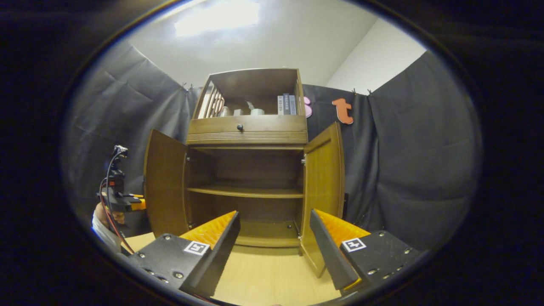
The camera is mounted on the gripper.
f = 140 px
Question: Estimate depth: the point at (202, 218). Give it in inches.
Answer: 24.6 in

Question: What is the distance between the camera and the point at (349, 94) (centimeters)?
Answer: 116.6 cm

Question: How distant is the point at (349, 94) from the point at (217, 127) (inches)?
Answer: 54.3 in

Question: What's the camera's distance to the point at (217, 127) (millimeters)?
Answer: 576 mm

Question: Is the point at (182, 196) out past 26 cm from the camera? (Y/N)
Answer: Y

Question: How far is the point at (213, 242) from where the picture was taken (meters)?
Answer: 0.079 m

